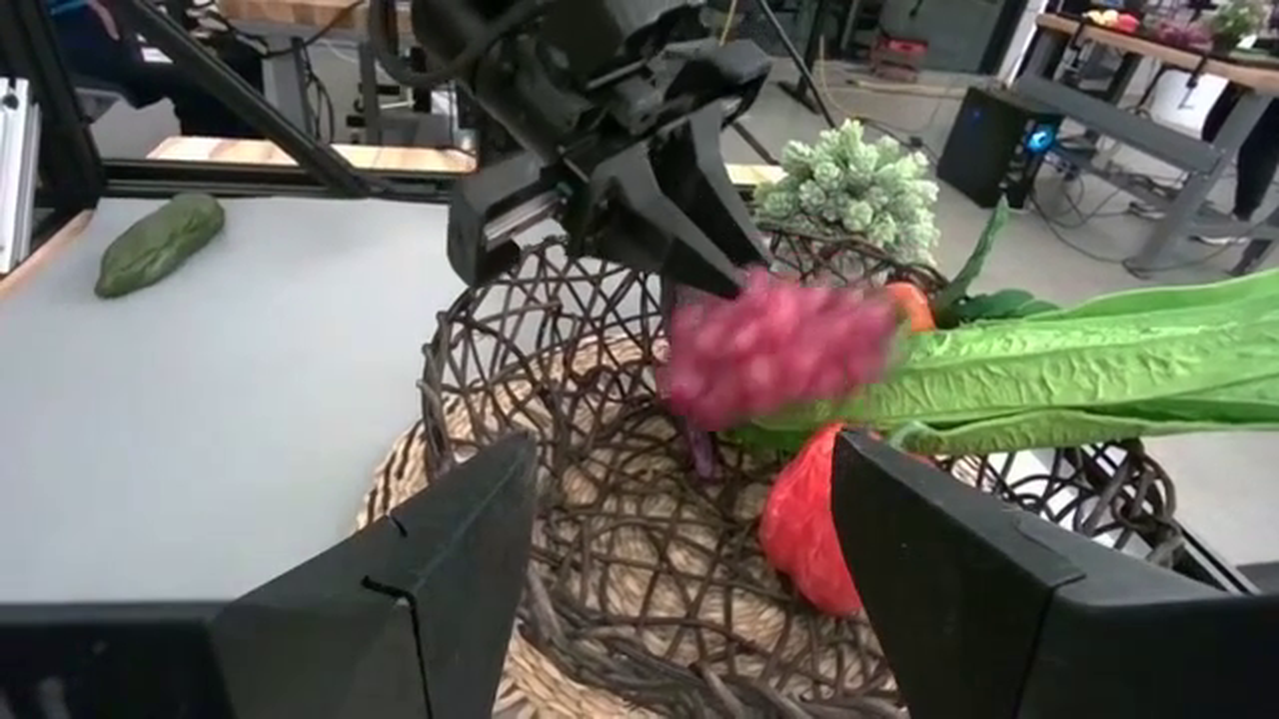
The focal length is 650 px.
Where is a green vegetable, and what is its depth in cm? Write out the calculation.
Position in the image: (174, 230)
Endpoints: (96, 285), (219, 203)
Size in pixels = √((219 - 96)² + (285 - 203)²) = 148 px
Real size ≈ 11.6 cm
Depth = focal length · real size / size in pixels = 650 · 11.6 / 148 = 50.9 cm
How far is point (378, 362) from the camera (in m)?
0.428
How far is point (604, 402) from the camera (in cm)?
39.1
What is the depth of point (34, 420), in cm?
35.7
